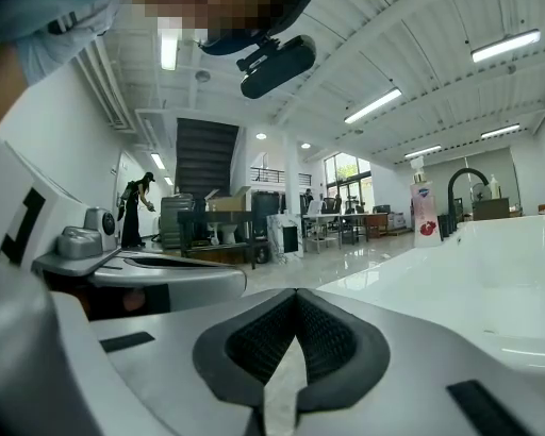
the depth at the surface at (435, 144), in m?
3.088 m
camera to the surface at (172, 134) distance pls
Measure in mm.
3185 mm
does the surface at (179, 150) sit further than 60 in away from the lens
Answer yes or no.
yes
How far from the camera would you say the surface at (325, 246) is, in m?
3.891 m
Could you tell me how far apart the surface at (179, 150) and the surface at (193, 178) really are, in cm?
87.9 cm
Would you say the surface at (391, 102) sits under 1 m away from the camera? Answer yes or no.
no
